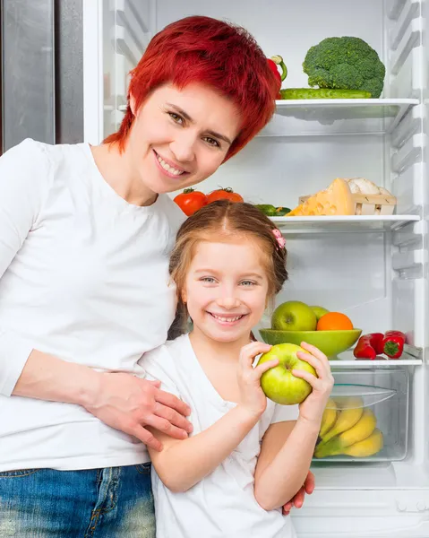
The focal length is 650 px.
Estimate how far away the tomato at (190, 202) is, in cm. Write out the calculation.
Opposite edges: (180, 209), (203, 193)
Physical size ~ 7.5 cm
Size in the image = sqrt((203 - 180)**2 + (209 - 193)**2) = 28 px
Distance = focal length * physical size / size in the image = 650 * 7.5 / 28 = 174.1 cm
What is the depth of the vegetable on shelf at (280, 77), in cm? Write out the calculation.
Opposite edges: (269, 58), (280, 98)
Physical size ~ 11.7 cm
Size in the image = sqrt((280 - 269)**2 + (98 - 58)**2) = 41 px
Distance = focal length * physical size / size in the image = 650 * 11.7 / 41 = 185.5 cm
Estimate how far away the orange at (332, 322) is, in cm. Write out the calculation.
Opposite edges: (316, 325), (353, 324)
Physical size ~ 9.7 cm
Size in the image = sqrt((353 - 316)**2 + (325 - 324)**2) = 37 px
Distance = focal length * physical size / size in the image = 650 * 9.7 / 37 = 170.4 cm
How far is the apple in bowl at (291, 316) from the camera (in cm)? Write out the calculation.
Opposite edges: (271, 319), (316, 319)
Physical size ~ 12.4 cm
Size in the image = 316 - 271 = 45 px
Distance = focal length * physical size / size in the image = 650 * 12.4 / 45 = 179.1 cm
